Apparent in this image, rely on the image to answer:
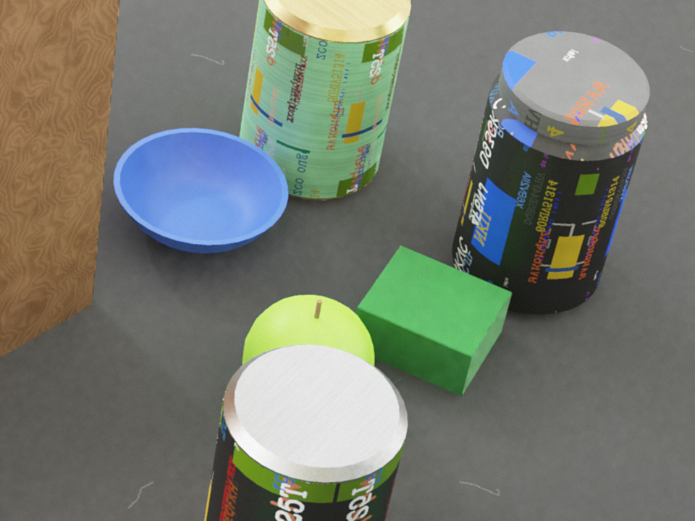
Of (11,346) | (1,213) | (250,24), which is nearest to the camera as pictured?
(1,213)

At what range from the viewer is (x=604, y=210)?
1.04 m

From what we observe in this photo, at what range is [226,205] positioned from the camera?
3.635 ft

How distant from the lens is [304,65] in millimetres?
1064

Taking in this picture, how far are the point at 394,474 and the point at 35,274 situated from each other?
0.21 metres

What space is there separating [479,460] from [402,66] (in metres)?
0.29

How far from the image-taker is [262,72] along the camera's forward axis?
108.7 centimetres

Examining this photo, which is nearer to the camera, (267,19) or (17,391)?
(17,391)

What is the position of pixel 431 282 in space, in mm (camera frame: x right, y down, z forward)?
(40, 11, 1053)

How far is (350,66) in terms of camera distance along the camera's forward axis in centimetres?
106.3

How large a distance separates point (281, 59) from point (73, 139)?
0.486 feet

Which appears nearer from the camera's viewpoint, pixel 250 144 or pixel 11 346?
pixel 11 346

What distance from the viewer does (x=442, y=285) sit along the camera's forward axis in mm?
1053

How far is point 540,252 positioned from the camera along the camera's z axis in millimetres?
1052

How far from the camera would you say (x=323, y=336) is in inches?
38.54

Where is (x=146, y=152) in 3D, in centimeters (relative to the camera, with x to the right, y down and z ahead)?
(-10.1, -5.4, 110.5)
